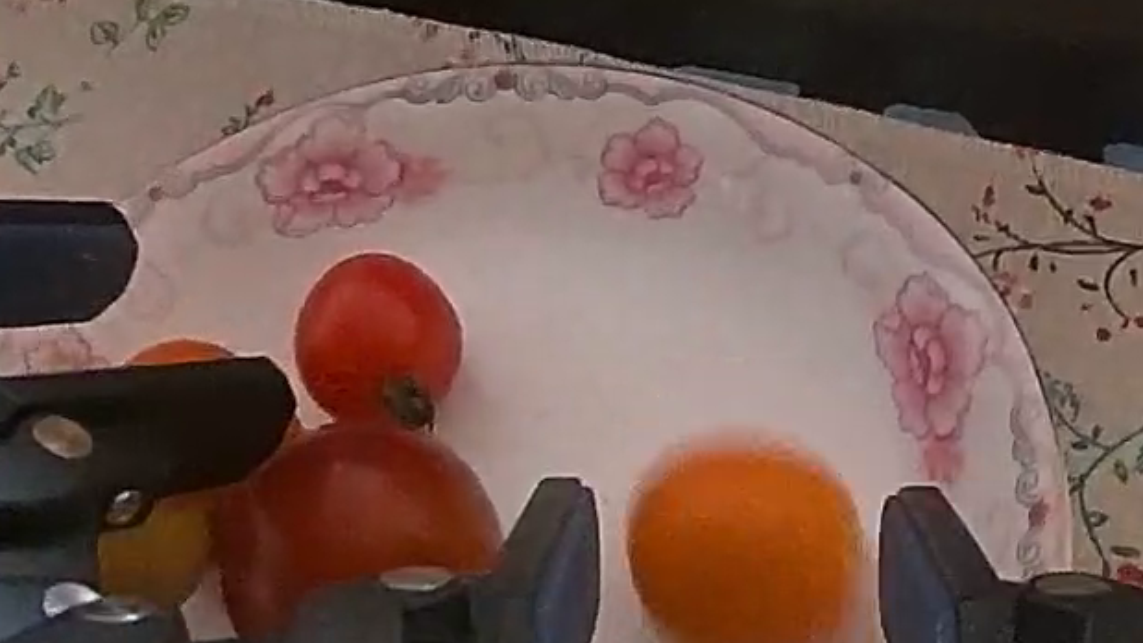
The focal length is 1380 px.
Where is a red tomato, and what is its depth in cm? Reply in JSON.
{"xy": [373, 327], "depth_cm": 21.8}
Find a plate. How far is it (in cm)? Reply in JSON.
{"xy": [661, 259], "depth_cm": 24.2}
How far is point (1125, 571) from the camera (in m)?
0.207
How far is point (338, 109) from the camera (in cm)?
24.8
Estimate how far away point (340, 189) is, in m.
0.249
